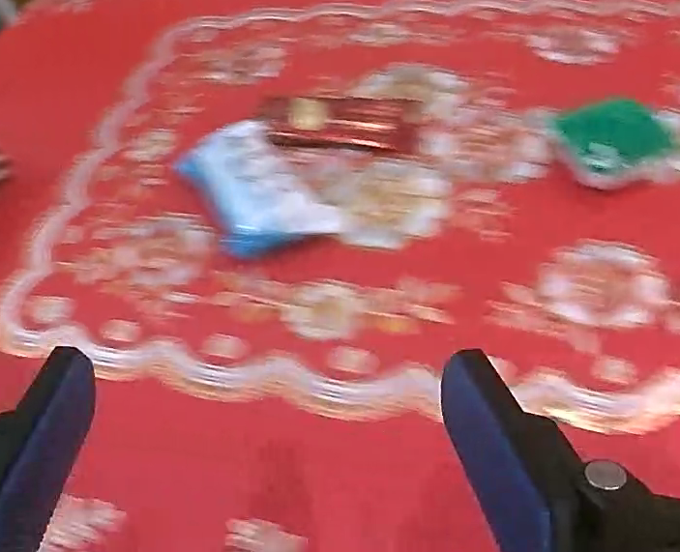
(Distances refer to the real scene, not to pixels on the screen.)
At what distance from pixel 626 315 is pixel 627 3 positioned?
234mm

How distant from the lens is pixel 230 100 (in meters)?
0.33

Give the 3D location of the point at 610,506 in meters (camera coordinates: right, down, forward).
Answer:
(0.039, 0.033, 0.074)

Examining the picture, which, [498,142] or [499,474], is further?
[498,142]

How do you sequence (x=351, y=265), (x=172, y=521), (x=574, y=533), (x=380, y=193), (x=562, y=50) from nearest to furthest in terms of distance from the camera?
(x=574, y=533) < (x=172, y=521) < (x=351, y=265) < (x=380, y=193) < (x=562, y=50)

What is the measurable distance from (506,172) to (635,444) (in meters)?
0.14

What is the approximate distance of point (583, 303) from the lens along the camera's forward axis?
22.1cm

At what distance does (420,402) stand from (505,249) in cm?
7.5

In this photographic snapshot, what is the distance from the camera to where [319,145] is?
295mm

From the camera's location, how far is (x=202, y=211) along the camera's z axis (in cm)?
28.4

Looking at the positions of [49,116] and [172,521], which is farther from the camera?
[49,116]

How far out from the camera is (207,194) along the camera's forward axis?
286mm

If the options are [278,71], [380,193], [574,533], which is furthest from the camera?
[278,71]

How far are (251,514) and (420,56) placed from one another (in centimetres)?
26.1

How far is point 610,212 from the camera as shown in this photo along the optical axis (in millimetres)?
242

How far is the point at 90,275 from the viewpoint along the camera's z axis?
272 millimetres

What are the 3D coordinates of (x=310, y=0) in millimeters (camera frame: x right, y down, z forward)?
(-17, -194, 389)

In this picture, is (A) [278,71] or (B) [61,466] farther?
(A) [278,71]

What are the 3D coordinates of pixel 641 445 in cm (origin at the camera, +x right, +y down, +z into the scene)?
(10.6, 6.1, 18.4)

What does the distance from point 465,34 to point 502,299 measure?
18.7 centimetres

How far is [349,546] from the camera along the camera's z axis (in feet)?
0.61

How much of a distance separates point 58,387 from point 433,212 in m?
0.20

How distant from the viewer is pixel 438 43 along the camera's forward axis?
0.33m
